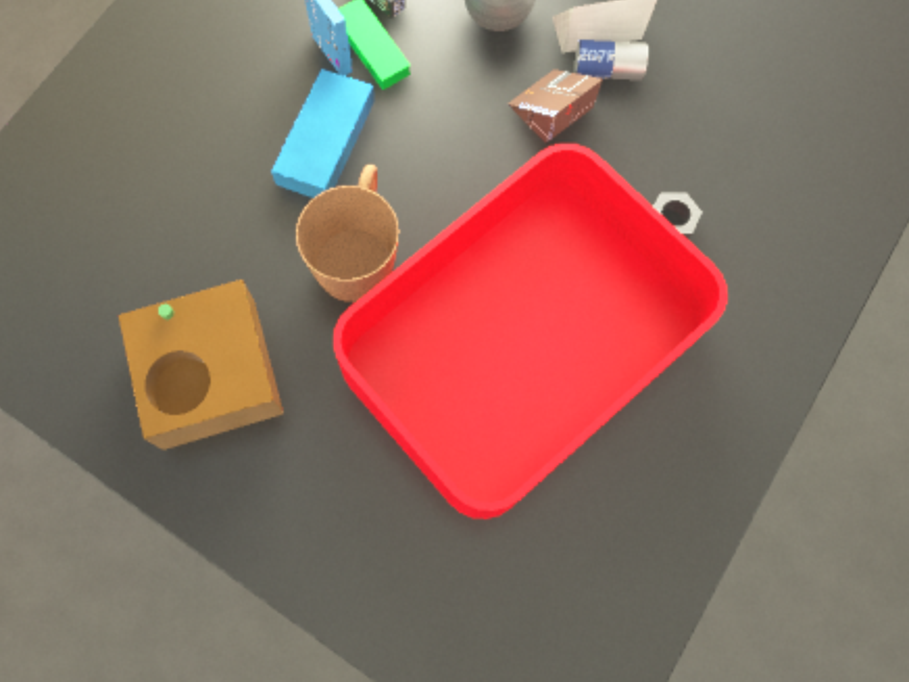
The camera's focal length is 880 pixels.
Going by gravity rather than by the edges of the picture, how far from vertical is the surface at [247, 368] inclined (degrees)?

approximately 90 deg

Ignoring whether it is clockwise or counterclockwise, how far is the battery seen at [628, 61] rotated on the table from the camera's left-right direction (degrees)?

approximately 4 deg

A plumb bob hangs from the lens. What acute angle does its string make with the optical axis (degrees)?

approximately 16 deg

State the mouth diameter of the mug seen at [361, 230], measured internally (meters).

approximately 0.080 m

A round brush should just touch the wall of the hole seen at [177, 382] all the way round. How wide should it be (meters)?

approximately 0.052 m

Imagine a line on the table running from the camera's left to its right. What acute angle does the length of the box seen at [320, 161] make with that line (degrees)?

approximately 69 deg

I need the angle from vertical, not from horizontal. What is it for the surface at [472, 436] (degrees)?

approximately 90 deg

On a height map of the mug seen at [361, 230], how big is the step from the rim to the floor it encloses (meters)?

approximately 0.071 m

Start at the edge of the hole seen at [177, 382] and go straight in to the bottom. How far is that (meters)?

approximately 0.027 m

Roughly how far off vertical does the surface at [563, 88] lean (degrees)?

approximately 49 deg

